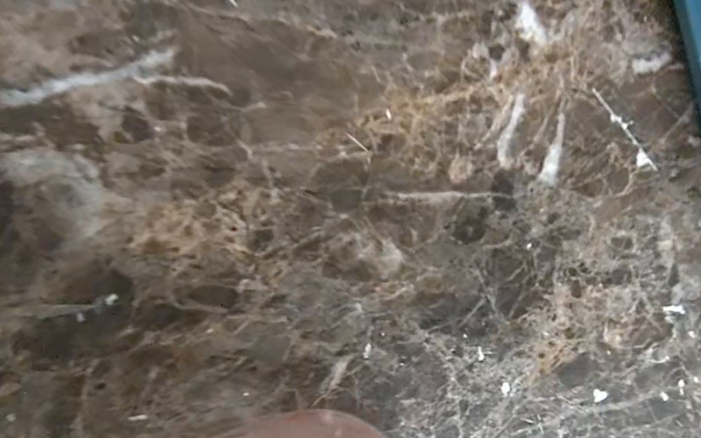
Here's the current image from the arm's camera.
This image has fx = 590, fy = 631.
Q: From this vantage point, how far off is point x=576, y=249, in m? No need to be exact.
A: 0.19
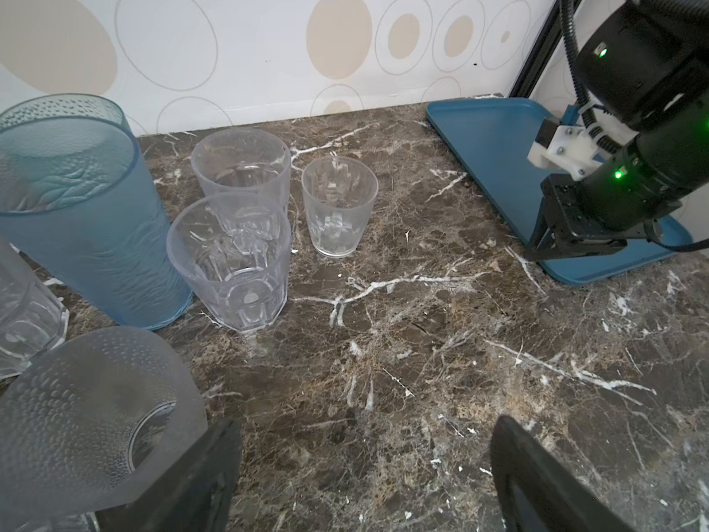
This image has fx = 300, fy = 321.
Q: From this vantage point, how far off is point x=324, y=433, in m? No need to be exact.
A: 0.24
